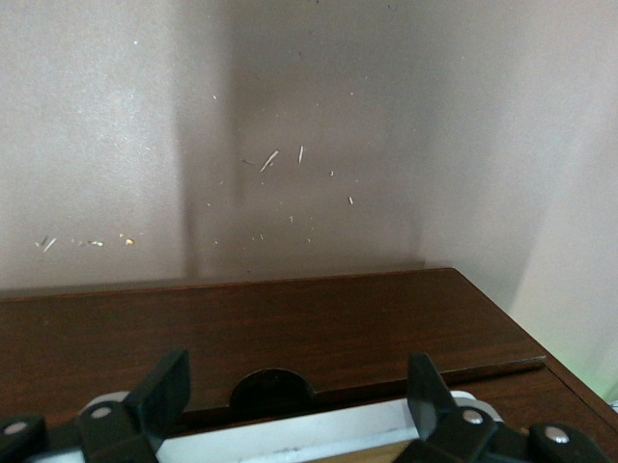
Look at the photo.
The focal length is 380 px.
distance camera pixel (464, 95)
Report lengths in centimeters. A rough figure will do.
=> 25
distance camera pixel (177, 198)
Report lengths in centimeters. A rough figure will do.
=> 23
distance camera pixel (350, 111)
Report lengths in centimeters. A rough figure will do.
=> 24
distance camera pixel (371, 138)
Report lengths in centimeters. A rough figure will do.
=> 25
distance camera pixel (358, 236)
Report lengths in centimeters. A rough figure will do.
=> 28
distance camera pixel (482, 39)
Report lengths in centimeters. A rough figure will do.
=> 24
